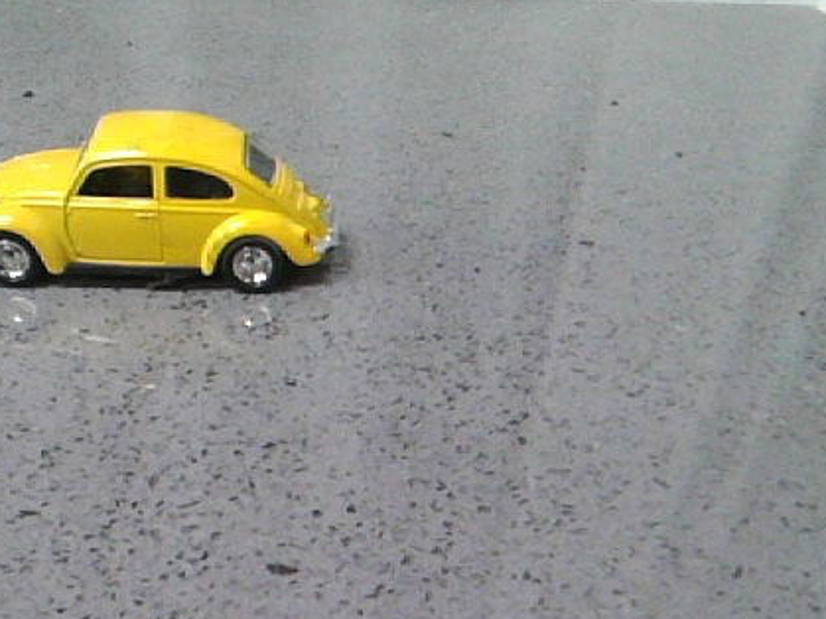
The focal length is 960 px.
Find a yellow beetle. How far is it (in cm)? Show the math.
Location: (166, 190)
Edge pixels: (142, 266), (145, 110)
Span in the image = sqrt((145 - 142)^2 + (266 - 110)^2) = 156 px
Real span: about 4.5 cm
Distance = focal length * real span / span in the image = 960 * 4.5 / 156 = 27.7 cm
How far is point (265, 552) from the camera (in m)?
0.19
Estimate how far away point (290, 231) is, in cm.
27.4
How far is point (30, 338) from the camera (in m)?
0.26
